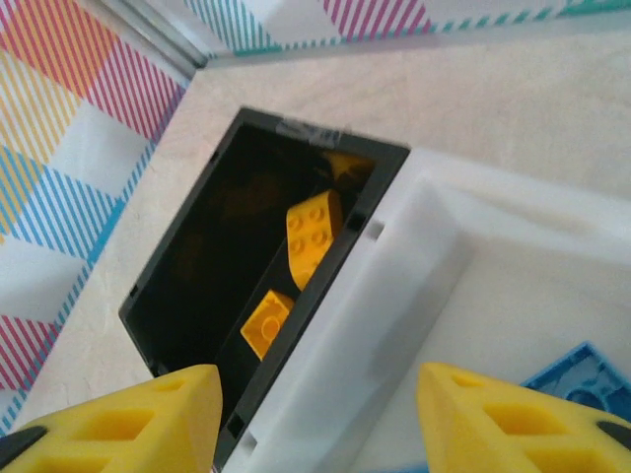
**Distance of the blue lego at pixel (582,379) from the lens in inches? A rough figure will do.**
5

**Distance of pixel (53,100) from the lens in inches? A rough figure will do.**
17

**Distance of pixel (162,110) from the lens in inches? A rough figure will do.**
20

